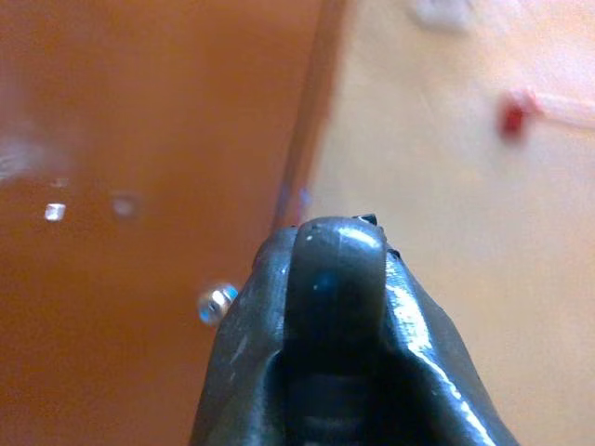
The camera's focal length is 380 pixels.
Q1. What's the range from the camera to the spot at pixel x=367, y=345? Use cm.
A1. 6.0

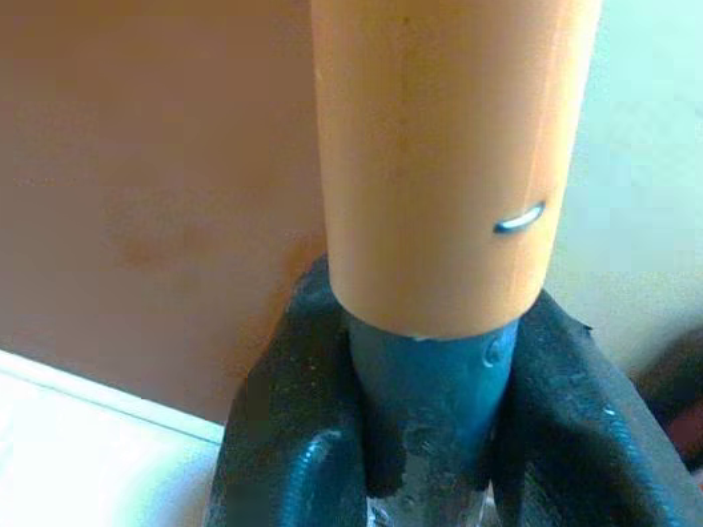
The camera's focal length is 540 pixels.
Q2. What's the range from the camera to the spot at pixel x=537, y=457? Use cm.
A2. 6.4

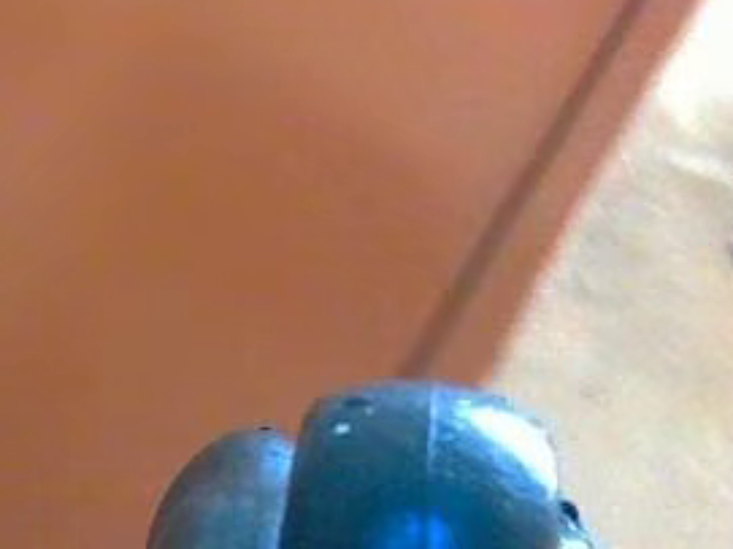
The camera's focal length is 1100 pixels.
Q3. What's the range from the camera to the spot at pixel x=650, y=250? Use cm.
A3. 75.0

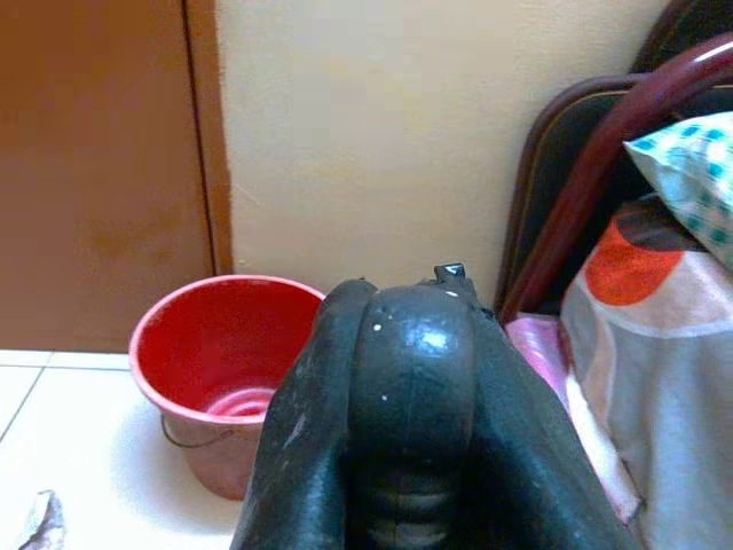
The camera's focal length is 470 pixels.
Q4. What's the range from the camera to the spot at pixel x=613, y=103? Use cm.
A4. 54.1

